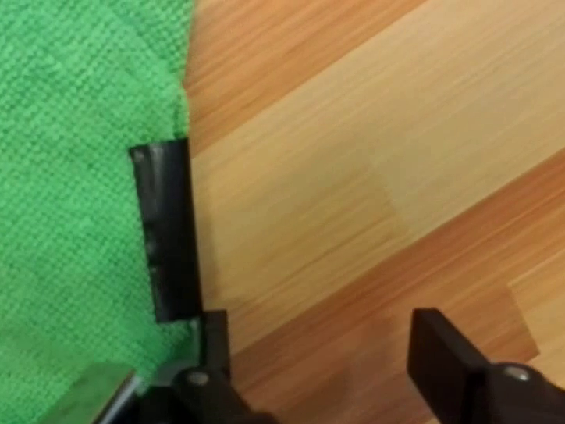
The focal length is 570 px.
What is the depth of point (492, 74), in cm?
16.3
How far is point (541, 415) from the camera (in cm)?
10.3
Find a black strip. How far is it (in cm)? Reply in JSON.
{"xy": [159, 158], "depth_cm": 14.9}
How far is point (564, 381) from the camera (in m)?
0.194
